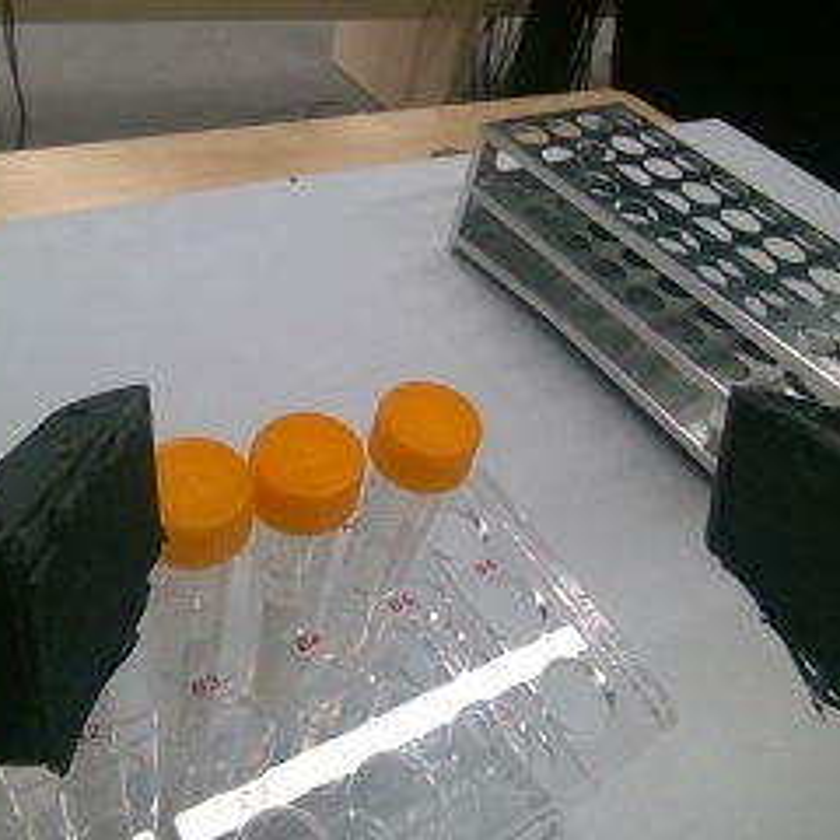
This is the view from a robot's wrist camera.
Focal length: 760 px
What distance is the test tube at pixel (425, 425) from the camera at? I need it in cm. Somewhere near 14.5 cm.
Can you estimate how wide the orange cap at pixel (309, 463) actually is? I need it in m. About 0.019 m, judging by the image.
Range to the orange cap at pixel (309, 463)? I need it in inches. Depth: 5.3 in.
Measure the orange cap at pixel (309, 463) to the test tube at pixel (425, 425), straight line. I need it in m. 0.025 m
